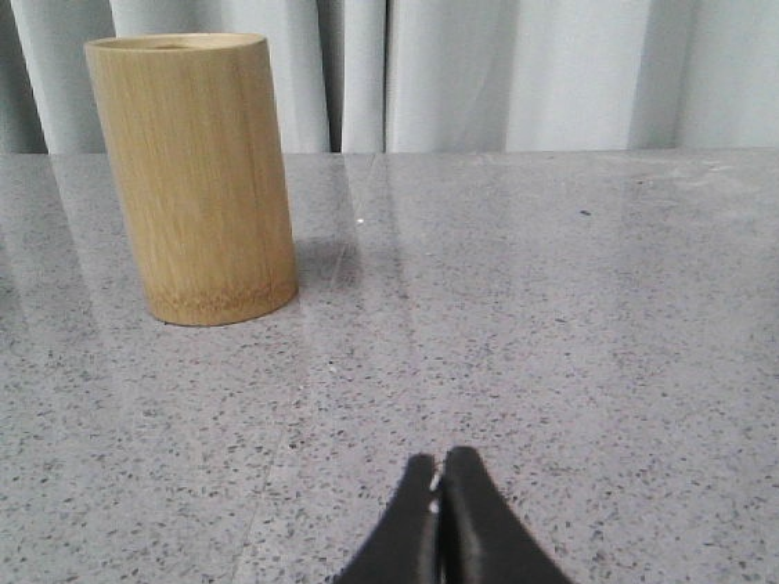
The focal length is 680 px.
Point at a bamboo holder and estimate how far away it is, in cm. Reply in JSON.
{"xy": [186, 100], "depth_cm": 28.9}
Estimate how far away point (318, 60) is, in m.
0.636
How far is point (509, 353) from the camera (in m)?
0.314
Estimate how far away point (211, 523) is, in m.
0.219
